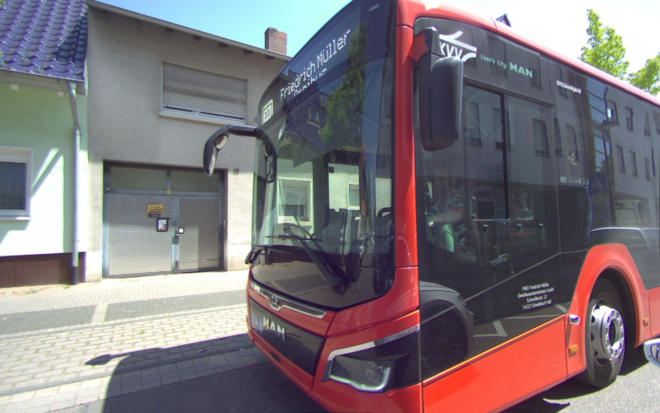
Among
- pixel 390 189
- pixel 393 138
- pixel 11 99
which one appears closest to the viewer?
pixel 393 138

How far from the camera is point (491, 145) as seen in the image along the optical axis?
6.83 feet

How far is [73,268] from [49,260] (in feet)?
1.51

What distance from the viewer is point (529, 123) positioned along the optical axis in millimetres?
2595

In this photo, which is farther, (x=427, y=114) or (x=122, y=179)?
(x=122, y=179)

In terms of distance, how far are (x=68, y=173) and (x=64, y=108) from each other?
4.49 ft

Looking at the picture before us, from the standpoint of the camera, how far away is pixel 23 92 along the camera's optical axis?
7132mm

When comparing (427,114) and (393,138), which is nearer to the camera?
(427,114)

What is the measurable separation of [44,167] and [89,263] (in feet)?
7.23

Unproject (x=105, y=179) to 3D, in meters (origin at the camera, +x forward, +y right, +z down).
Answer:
(8.12, -5.46, -0.69)

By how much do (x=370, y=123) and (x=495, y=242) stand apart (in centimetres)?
131

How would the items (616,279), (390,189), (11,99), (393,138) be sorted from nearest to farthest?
(393,138) < (616,279) < (390,189) < (11,99)

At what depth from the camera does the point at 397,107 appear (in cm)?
240

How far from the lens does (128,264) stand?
331 inches

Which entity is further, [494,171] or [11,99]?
[11,99]

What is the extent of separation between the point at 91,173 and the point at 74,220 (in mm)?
1073

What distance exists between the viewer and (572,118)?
11.0ft

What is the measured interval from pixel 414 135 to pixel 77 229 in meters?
8.26

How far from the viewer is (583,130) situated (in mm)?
3809

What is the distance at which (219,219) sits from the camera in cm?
962

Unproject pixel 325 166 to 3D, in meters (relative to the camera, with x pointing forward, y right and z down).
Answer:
(3.35, -0.08, -0.40)

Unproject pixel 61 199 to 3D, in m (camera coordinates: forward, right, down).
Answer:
(7.43, -5.97, -0.19)

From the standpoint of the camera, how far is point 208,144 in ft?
30.0
